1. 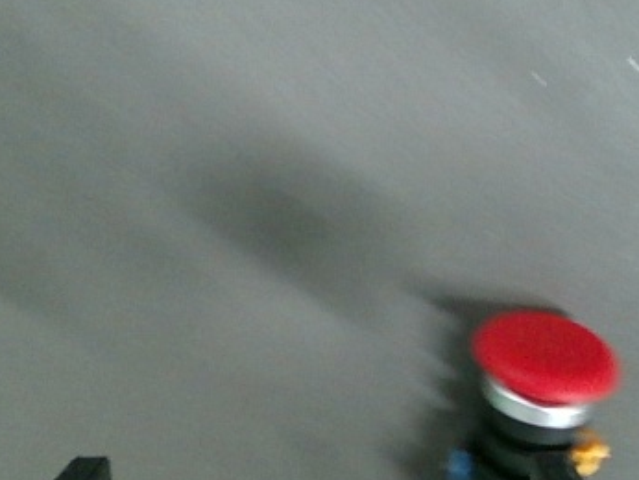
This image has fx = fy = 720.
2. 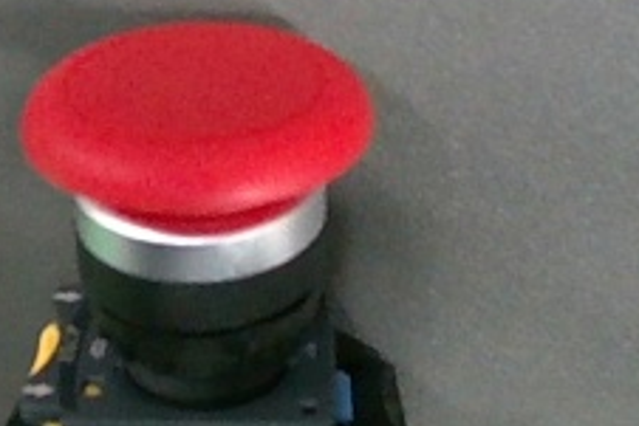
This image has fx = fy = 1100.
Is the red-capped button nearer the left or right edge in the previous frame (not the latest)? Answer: right
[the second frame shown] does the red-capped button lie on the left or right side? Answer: left
